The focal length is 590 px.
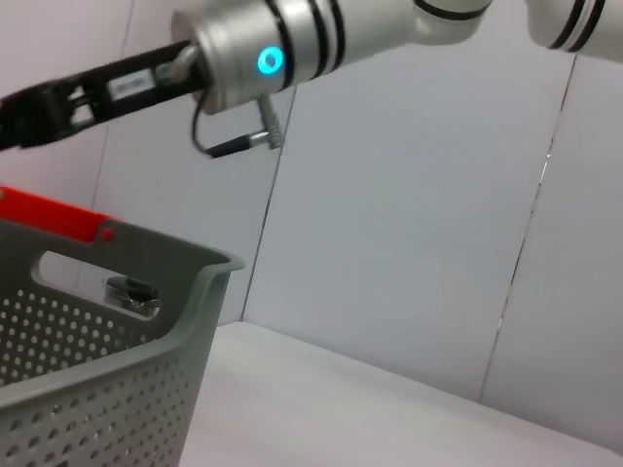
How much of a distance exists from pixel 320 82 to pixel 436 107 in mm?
184

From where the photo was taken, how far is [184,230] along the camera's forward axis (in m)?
0.769

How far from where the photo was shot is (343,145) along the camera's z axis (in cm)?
92.4

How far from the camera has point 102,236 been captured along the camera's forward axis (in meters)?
0.429

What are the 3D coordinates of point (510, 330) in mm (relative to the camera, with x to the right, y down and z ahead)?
(295, 134, 861)

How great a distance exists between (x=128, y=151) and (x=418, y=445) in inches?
17.65

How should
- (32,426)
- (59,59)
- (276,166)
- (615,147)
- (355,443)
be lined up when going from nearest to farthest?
(32,426), (59,59), (355,443), (615,147), (276,166)

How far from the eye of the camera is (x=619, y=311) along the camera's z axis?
2.686ft

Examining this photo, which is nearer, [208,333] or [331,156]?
[208,333]

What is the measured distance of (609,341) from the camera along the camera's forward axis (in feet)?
2.701

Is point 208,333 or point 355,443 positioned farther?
point 355,443

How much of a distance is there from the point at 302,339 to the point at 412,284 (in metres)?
0.198

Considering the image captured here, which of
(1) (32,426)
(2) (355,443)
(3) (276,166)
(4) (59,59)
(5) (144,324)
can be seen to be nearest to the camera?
(1) (32,426)

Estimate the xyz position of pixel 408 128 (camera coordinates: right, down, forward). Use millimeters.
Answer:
(155, -165, 895)

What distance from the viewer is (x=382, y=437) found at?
650 millimetres

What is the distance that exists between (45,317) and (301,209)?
54.6cm

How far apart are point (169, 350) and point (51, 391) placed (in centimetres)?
7.8

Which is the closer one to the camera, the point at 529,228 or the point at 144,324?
the point at 144,324

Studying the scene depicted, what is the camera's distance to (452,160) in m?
0.877

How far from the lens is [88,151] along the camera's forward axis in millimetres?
585

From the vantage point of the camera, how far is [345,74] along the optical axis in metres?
0.920

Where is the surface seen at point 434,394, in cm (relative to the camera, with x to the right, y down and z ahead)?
(18.2, 22.2, 84.3)

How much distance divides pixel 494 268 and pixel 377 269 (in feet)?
0.563
